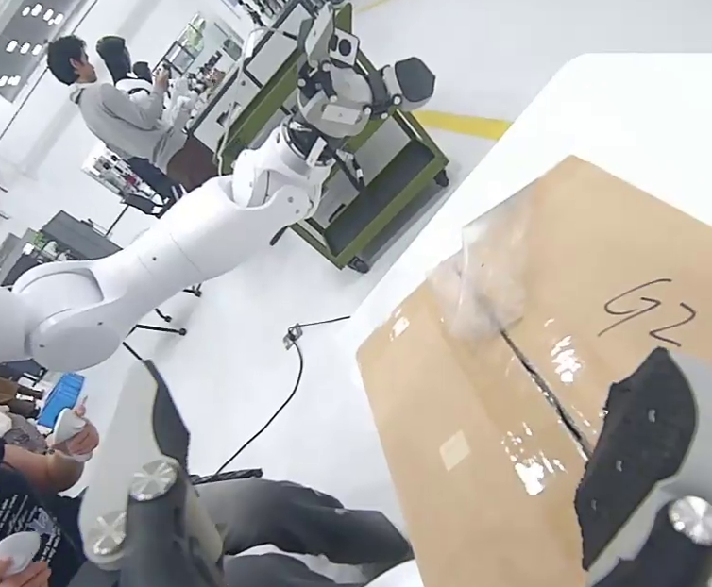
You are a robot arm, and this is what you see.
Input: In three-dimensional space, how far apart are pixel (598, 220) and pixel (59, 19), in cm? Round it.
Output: 729 cm.
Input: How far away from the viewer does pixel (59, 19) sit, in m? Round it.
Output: 5.72 m.
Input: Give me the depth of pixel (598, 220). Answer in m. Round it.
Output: 0.28 m.
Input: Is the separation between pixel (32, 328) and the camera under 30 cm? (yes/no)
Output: No.
